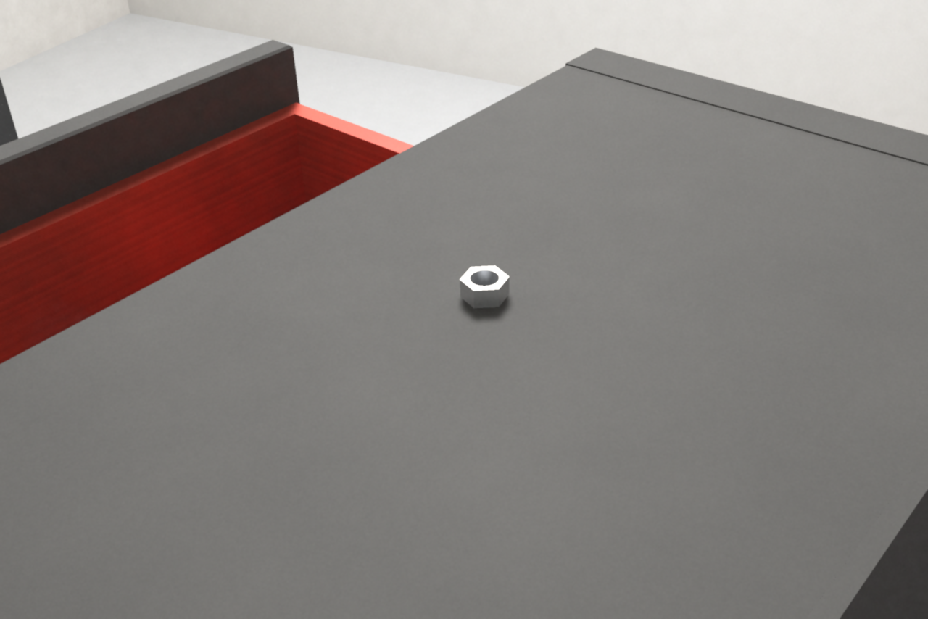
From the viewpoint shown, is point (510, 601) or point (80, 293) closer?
point (510, 601)

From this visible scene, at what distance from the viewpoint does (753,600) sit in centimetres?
16.8

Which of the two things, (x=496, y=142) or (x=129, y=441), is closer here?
(x=129, y=441)

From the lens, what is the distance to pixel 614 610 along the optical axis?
0.167 meters

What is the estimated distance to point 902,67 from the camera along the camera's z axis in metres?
2.912

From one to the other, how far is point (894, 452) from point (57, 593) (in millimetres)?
149

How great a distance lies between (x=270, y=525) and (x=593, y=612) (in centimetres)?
5.8

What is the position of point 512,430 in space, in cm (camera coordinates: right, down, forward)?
(0.9, 2.3, 20.3)

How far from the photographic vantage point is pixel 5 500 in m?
0.191

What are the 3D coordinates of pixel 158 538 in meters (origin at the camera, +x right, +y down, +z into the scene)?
(-0.053, 0.040, 0.183)

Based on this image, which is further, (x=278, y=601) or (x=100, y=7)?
(x=100, y=7)

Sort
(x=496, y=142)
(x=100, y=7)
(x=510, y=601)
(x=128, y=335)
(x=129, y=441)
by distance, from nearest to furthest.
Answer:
(x=510, y=601), (x=129, y=441), (x=128, y=335), (x=496, y=142), (x=100, y=7)

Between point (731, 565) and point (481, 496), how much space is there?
44 millimetres

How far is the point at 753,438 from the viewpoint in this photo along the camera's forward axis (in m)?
0.199

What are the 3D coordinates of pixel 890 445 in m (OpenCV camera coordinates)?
(0.079, 0.025, 0.196)

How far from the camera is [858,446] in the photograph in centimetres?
19.7

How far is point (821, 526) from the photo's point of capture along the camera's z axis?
180 mm

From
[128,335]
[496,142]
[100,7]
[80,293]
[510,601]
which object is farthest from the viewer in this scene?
[100,7]

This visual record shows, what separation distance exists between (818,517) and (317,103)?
3.416m

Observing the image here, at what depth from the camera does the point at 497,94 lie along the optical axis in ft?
11.460

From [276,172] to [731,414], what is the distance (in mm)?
274

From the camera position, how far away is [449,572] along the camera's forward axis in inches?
6.87

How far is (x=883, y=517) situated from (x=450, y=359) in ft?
0.290
